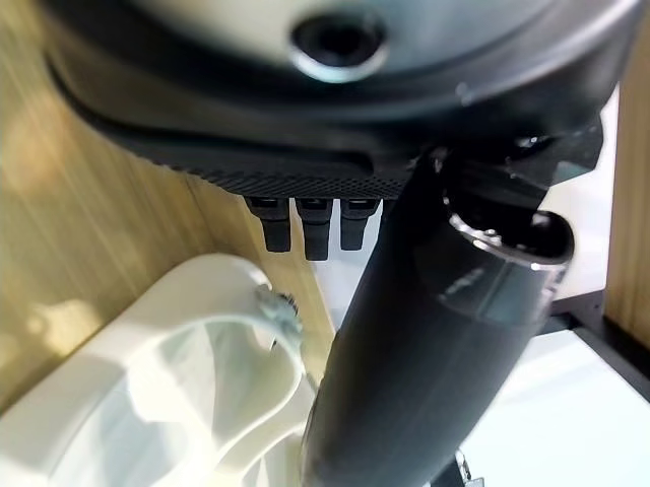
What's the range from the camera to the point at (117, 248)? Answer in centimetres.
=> 16.8 centimetres
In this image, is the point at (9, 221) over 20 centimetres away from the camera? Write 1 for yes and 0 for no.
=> 0
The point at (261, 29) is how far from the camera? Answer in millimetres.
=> 39 millimetres
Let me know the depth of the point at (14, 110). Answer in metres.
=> 0.131 metres
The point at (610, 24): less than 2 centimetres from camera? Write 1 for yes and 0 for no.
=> 0
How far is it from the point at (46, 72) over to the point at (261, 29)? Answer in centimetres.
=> 18.4 centimetres
